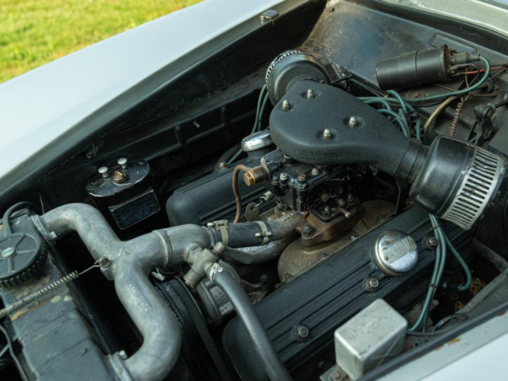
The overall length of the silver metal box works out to 0.09m.
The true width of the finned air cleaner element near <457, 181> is 0.12m.
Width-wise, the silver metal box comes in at 0.06m.
